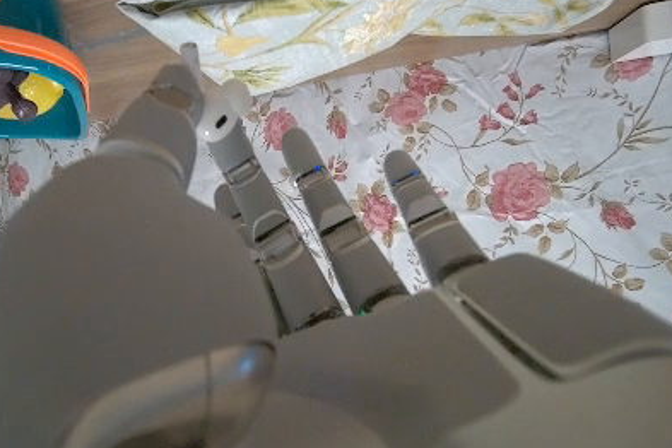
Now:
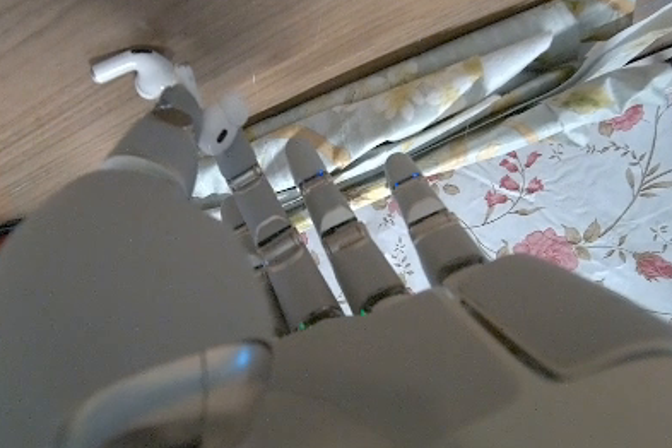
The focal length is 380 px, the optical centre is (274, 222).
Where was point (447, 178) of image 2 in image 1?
[447, 93]
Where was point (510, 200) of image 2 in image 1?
[503, 128]
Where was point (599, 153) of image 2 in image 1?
[599, 97]
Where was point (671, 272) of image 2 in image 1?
[630, 224]
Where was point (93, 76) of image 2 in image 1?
out of view
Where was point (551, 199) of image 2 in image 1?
[541, 134]
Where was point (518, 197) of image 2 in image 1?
[511, 126]
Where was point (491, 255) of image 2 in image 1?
[471, 178]
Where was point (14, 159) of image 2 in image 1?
out of view
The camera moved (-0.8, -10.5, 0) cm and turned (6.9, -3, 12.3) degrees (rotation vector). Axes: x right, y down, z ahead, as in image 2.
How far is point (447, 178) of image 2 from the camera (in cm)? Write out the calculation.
Same point in image 1: (447, 93)
Lens distortion: small, but non-square pixels can throw off triangulation
Depth ≈ 59.1 cm
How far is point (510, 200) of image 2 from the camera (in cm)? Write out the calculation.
Same point in image 1: (503, 128)
Lens distortion: small, but non-square pixels can throw off triangulation
Depth ≈ 56.2 cm
